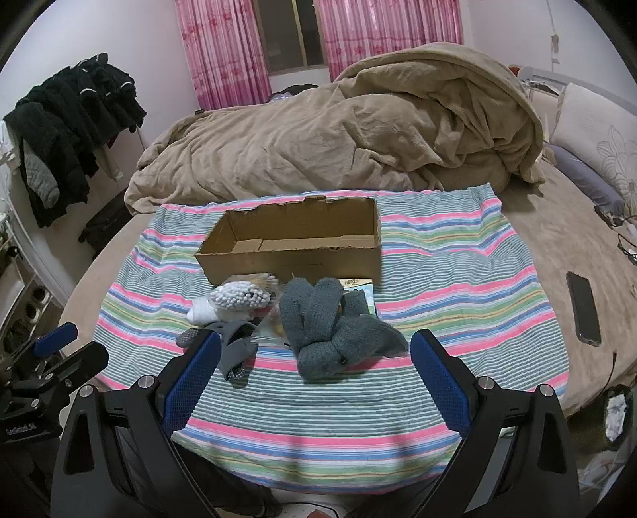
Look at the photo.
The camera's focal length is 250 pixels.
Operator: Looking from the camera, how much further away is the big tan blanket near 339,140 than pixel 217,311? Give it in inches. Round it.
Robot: 7 inches
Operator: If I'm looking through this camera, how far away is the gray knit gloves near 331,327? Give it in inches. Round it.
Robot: 9 inches
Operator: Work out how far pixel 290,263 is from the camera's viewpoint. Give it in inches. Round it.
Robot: 12 inches
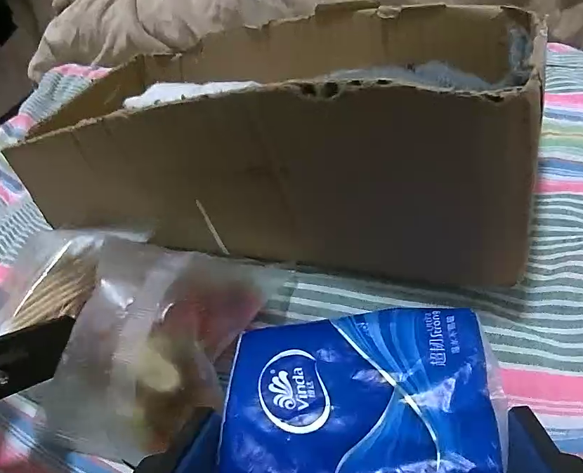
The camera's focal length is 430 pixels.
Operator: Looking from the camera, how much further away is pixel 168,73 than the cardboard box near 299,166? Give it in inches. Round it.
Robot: 6 inches
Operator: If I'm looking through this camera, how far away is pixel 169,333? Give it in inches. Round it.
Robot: 5 inches
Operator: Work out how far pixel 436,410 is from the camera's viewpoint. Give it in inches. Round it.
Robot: 4 inches
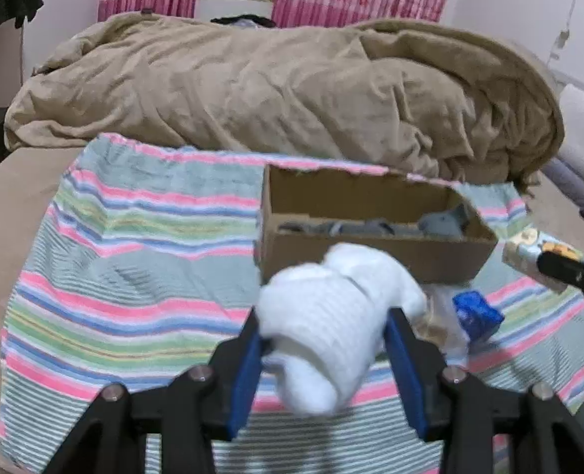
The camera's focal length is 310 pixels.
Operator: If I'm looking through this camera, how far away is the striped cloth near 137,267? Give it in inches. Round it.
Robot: 11 inches
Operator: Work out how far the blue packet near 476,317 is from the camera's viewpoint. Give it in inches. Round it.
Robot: 10 inches
